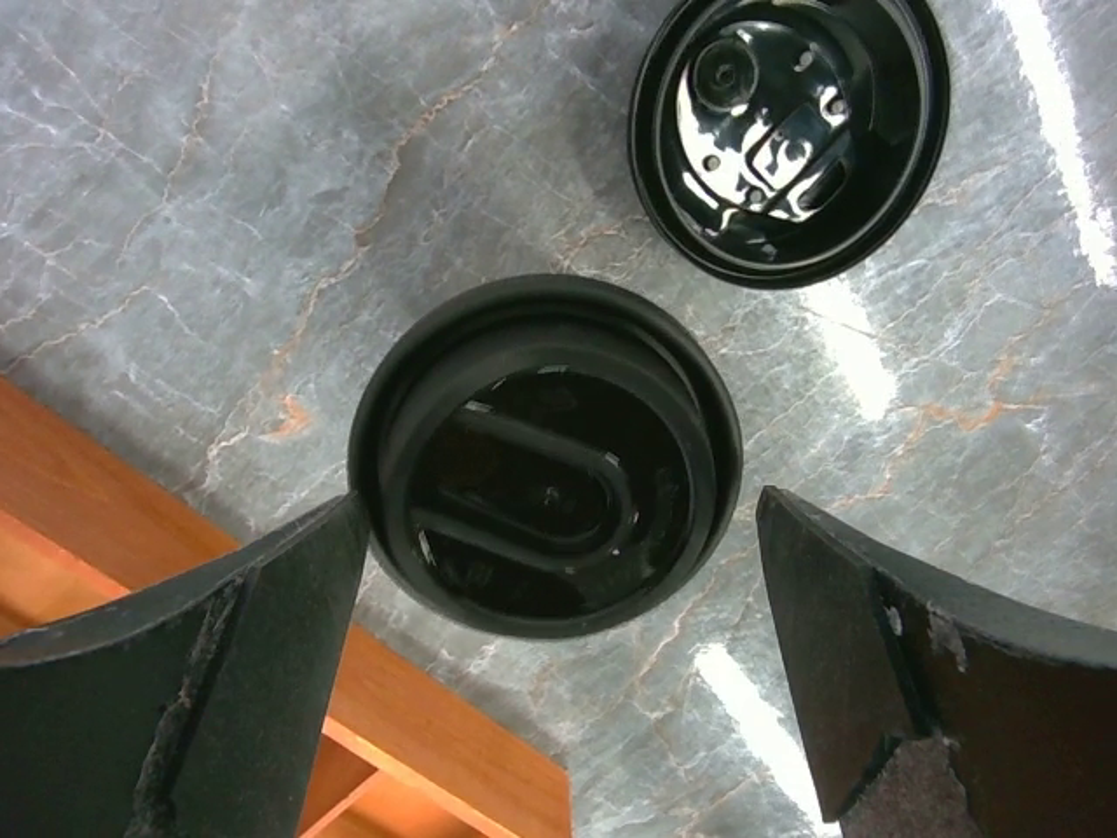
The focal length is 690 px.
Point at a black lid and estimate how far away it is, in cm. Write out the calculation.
Location: (789, 117)
Opposite edges: (629, 144), (941, 144)
Size in the image = 941 − 629 = 312 px
Physical size ≈ 9.0 cm
Depth = focal length × physical size / size in the image = 690 × 9.0 / 312 = 19.9 cm
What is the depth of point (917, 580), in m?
0.094
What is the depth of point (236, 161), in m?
0.213
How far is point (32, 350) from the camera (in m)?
0.230
